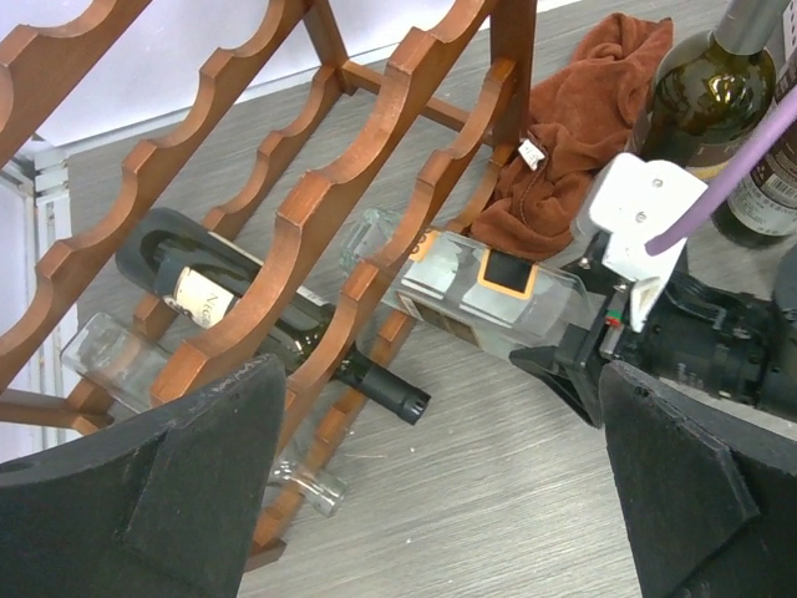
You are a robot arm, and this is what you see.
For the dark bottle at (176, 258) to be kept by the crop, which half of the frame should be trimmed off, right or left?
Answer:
right
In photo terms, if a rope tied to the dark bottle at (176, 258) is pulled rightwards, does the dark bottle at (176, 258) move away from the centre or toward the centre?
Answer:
toward the centre
